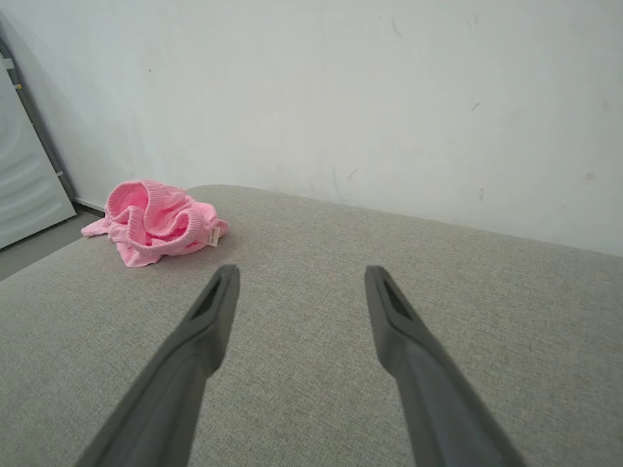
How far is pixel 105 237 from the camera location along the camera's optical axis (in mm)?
483

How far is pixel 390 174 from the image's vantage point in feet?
1.904

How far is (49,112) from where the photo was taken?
1307 mm

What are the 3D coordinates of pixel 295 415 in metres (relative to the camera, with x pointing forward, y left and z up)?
(0.209, 0.010, -0.117)

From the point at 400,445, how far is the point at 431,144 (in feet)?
1.442

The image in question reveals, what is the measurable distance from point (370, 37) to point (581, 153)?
32.7 cm

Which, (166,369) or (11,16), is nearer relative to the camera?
(166,369)

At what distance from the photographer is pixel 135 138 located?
101.3 cm

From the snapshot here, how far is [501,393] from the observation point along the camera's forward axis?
0.677 ft

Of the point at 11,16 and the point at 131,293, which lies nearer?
the point at 131,293

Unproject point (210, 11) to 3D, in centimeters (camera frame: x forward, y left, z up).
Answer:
(62.6, 19.7, 43.4)

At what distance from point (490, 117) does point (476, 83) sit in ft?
0.166

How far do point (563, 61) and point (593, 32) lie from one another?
0.124 ft

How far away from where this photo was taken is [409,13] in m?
0.444

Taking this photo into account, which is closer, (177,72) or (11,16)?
(177,72)

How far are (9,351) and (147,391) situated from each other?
0.371m

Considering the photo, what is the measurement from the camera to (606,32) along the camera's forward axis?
0.345 meters

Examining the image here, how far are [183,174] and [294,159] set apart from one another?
1.431 ft

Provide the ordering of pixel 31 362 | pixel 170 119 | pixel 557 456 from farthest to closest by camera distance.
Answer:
pixel 170 119 → pixel 31 362 → pixel 557 456

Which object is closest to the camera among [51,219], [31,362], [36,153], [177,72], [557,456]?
[557,456]

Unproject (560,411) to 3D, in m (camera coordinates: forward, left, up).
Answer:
(0.194, -0.148, -0.107)

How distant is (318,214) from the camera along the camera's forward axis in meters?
0.473

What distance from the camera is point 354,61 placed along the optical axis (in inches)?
20.46
